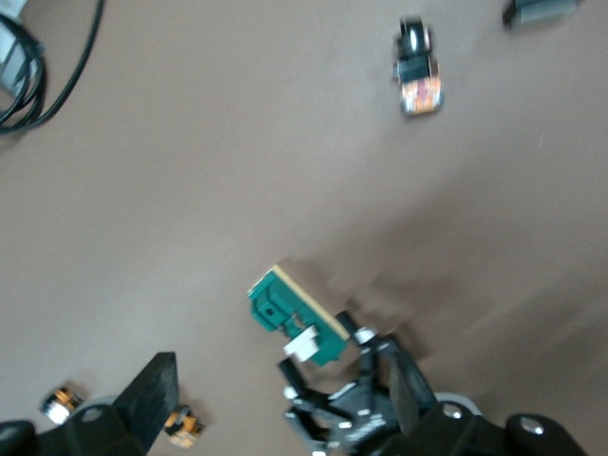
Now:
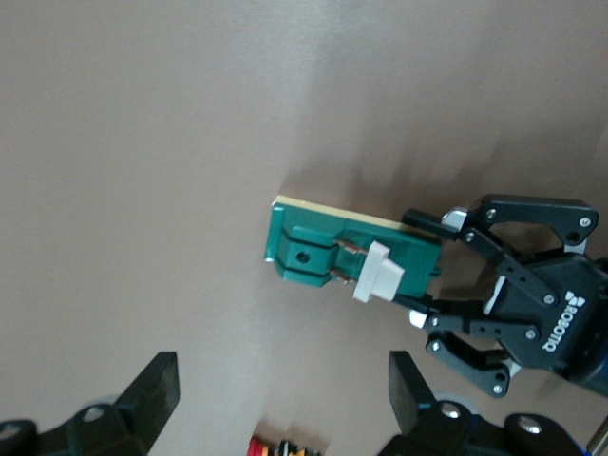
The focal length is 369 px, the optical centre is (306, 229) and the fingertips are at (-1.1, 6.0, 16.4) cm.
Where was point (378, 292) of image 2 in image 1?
[298, 353]
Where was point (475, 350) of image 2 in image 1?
[316, 425]
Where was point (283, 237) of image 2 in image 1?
[265, 293]
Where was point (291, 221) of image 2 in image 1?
[274, 289]
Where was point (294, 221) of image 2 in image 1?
[276, 290]
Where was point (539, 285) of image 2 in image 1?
[366, 401]
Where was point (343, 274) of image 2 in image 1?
[286, 331]
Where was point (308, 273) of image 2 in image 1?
[267, 321]
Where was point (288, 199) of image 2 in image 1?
[280, 270]
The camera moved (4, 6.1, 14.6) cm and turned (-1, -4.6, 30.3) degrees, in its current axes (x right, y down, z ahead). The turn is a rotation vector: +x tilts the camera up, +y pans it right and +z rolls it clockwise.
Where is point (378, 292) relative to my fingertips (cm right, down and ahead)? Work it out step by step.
Match in image 1: (298, 353)
Lens distortion: small
Without the rotation = (298, 353) rotated by (1, 4.6, -30.3) degrees = (389, 327)
Parallax in y = 327 − 292 = 35 px
Pixels from centre = 327 − 229 = 98 px
Depth = (focal length × move down − pixels from centre × move ahead) ÷ parallax = (369 × 6.1 − 98 × 14.6) ÷ 35 = (2250.9 − 1430.8) ÷ 35 = 820.1 ÷ 35 = 23.4 cm
Right of the camera = (x − centre x) × depth ÷ focal length = (378 − 306) × 23.4 ÷ 369 = 4.6 cm
Down from the camera = (y − centre y) × depth ÷ focal length = (292 − 229) × 23.4 ÷ 369 = 4.0 cm
Offset = (right, down, depth) − fingertips = (4.6, 4.0, 23.4) − (-1.1, 6.0, 16.4) = (5.7, -2.0, 7.0) cm
Between the fingers? no
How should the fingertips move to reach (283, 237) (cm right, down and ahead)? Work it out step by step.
Match in image 1: (265, 293)
Lens distortion: small
Without the rotation = (265, 293) rotated by (1, 4.6, -30.3) degrees = (329, 291)
Parallax in y = 291 − 237 = 54 px
Pixels from centre = 291 − 229 = 62 px
Depth = (focal length × move down − pixels from centre × move ahead) ÷ parallax = (369 × 6.1 − 62 × 14.6) ÷ 54 = (2250.9 − 905.2) ÷ 54 = 1345.7 ÷ 54 = 24.9 cm
Right of the camera = (x − centre x) × depth ÷ focal length = (283 − 306) × 24.9 ÷ 369 = -1.6 cm
Down from the camera = (y − centre y) × depth ÷ focal length = (237 − 229) × 24.9 ÷ 369 = 0.5 cm
Offset = (right, down, depth) − fingertips = (-1.6, 0.5, 24.9) − (-1.1, 6.0, 16.4) = (-0.5, -5.5, 8.5) cm
Between the fingers? no
